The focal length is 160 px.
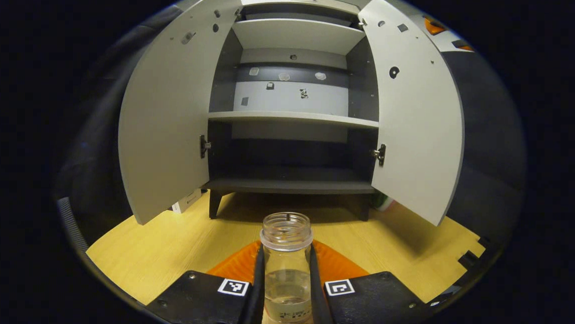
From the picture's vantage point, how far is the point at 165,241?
287 mm

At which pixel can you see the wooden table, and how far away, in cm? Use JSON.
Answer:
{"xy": [169, 244], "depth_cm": 28.1}

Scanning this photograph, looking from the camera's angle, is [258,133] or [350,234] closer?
[350,234]

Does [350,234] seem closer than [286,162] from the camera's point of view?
Yes

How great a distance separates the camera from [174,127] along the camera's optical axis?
0.768 ft

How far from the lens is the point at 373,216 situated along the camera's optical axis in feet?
1.54

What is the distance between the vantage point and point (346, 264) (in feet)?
0.29

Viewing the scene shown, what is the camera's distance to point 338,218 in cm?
46.9

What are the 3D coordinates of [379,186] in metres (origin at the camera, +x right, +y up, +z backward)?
(0.239, -0.068, -0.359)

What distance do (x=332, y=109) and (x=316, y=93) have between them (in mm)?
103

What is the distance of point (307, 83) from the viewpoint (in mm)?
602

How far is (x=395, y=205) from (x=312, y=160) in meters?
0.42

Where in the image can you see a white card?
(187, 200)

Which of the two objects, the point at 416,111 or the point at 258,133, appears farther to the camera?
the point at 258,133

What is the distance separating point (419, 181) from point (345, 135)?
1.403ft

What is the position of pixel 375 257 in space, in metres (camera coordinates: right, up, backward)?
(0.212, -0.256, -0.273)

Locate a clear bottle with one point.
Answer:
(287, 268)

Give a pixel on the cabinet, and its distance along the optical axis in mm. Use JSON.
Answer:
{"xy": [293, 118], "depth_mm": 381}

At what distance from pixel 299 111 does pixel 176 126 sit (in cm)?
49.3

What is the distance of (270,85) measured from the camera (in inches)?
23.58

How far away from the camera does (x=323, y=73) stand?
593 mm
